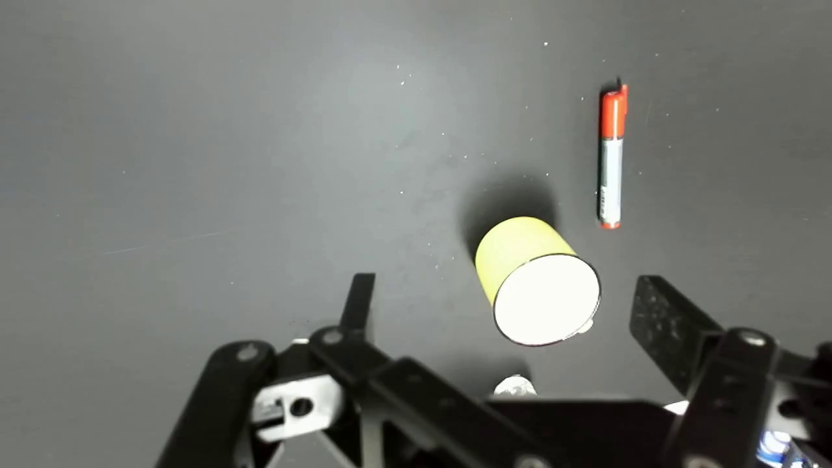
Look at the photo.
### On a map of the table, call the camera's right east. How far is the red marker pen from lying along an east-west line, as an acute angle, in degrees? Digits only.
82

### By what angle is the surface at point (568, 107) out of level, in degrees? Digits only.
0

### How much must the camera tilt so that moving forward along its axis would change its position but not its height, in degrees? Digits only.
61

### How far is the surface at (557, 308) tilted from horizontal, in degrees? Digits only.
1

